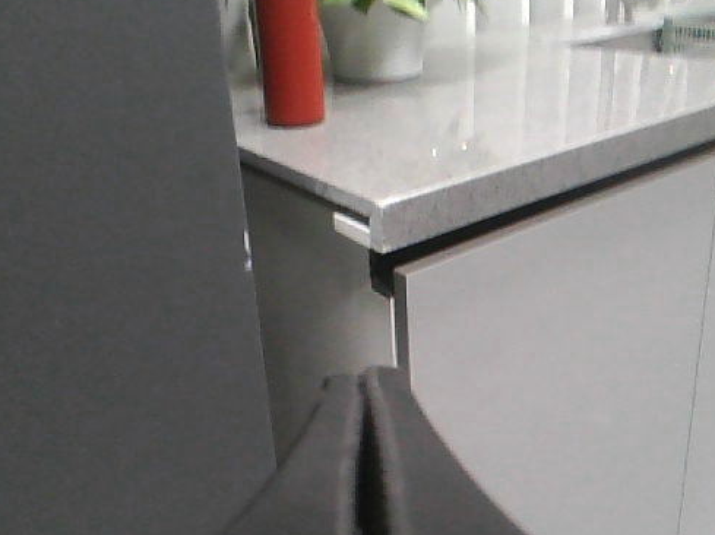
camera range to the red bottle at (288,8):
70.2 cm
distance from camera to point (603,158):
69.1 cm
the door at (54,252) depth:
36.2 cm
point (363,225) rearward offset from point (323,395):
47.4 cm
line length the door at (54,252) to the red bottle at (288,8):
43.1 cm
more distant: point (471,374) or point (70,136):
point (471,374)
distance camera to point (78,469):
41.2 cm
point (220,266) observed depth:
42.0 cm
